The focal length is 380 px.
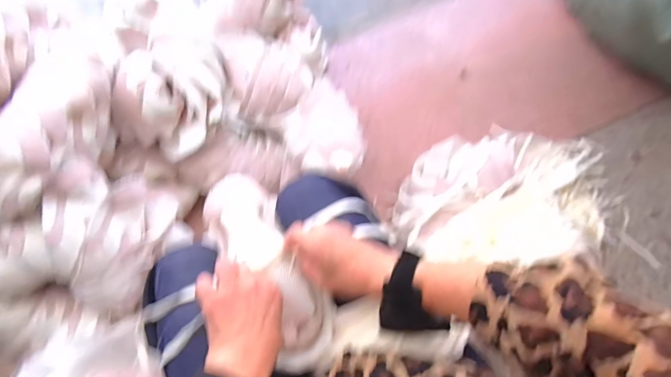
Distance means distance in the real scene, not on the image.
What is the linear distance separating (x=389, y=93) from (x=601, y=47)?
1.922 ft

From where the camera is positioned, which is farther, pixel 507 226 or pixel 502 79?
pixel 502 79

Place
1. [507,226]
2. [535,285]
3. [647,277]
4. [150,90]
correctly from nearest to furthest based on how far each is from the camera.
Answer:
[535,285], [150,90], [507,226], [647,277]

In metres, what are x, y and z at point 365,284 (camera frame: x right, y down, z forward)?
(0.028, 0.094, 0.375)

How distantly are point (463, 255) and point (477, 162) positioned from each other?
244mm

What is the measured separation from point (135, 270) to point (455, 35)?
0.990m

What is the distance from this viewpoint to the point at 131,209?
675mm

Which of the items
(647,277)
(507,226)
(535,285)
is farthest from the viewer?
(647,277)

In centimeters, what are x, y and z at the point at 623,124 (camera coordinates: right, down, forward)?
(74.1, -16.7, 102.0)

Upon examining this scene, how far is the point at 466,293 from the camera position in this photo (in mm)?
325

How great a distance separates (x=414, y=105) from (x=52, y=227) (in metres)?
0.855

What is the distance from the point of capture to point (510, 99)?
1.033m

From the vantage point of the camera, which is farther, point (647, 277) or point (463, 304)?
point (647, 277)

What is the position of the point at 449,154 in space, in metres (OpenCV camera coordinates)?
(0.266, -0.079, 0.910)

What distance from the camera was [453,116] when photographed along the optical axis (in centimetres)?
103.7

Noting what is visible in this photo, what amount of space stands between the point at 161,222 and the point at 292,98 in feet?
1.210

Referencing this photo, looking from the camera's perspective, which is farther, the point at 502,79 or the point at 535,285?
the point at 502,79

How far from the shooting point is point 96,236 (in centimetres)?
63.2

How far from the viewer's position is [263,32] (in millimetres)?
806

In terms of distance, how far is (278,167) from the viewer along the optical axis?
32.67 inches

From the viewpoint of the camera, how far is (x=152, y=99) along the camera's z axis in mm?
712

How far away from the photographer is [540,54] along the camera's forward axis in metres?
1.039

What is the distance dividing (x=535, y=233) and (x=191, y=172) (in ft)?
2.383
